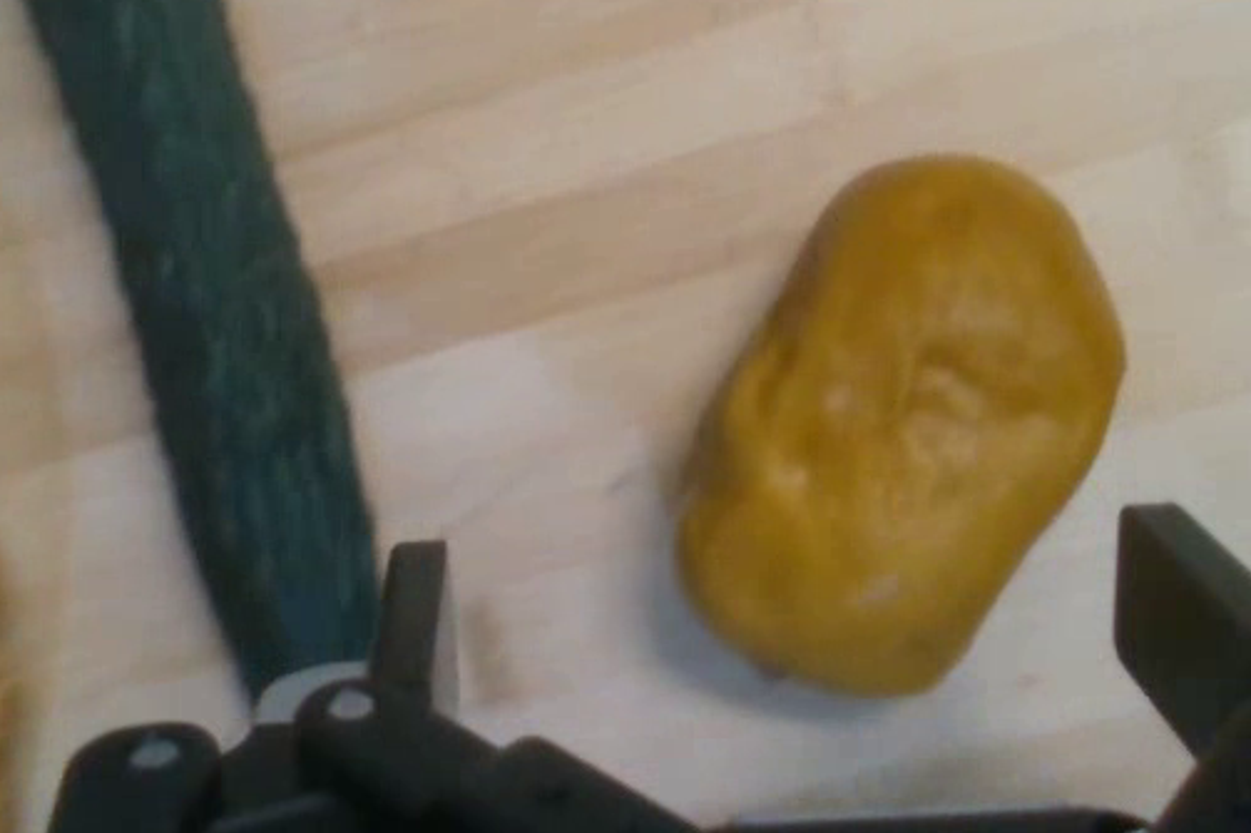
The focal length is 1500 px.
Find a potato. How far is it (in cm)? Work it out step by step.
Pixel: (911, 414)
Edge pixels: (766, 665), (1043, 191)
Span in pixels = √((1043 - 766)² + (665 - 191)²) = 549 px
Actual span ≈ 9.2 cm
Depth = focal length · actual span / span in pixels = 1500 · 9.2 / 549 = 25.1 cm
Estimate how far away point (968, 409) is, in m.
0.243
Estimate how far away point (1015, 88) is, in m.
0.282
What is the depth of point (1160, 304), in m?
0.274
